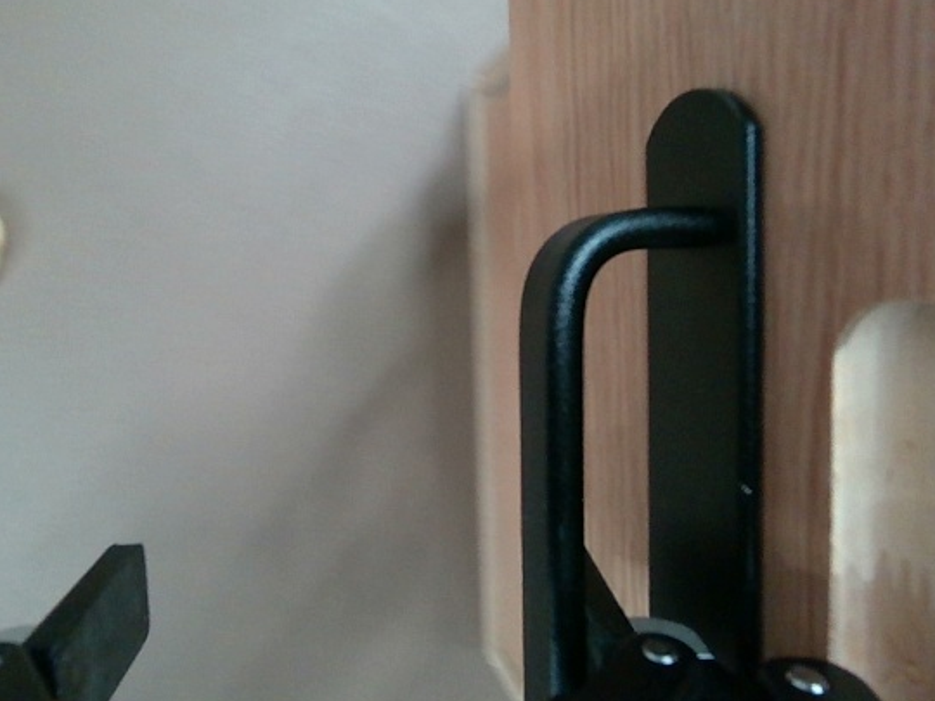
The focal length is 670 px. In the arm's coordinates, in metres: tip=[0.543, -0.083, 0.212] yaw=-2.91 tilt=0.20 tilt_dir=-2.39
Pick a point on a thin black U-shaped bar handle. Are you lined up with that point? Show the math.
Thin black U-shaped bar handle: at (560, 572)
Where the gripper would land: (301, 379)
Error right in the image ≈ 0.031 m
Error up in the image ≈ 0.010 m, after correcting for the viewing angle (in raw pixels, the point is below the landing spot)
Image right, in the arm's axes = (cos(yaw), sin(yaw)) = (cos(-2.91), sin(-2.91)) = (-0.973, -0.230)
Image up, in the arm's axes = (-sin(yaw), cos(yaw)) = (0.230, -0.973)
Move = error right × image right + error up × image up = 0.031 × (-0.973, -0.230) + 0.010 × (0.230, -0.973) = (-0.028, -0.017) m
Target = tip + move = (0.543, -0.083) + (-0.028, -0.017) = (0.515, -0.100) m
Length of the move = √((-0.028)² + (-0.017)²) = 0.033 m
Lined up (within 0.02 m)? 0.033 ≥ 0.02, so no
